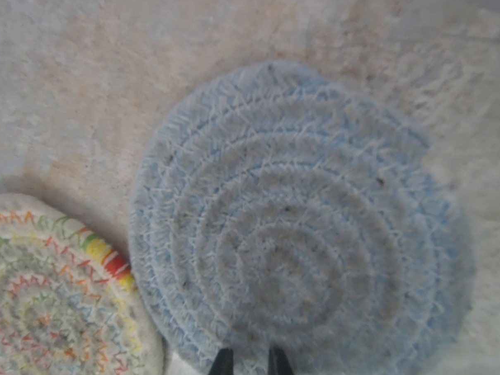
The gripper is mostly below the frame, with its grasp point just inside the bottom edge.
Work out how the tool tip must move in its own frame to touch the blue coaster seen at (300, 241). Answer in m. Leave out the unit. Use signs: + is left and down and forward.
[-0.016, -0.042, 0.007]
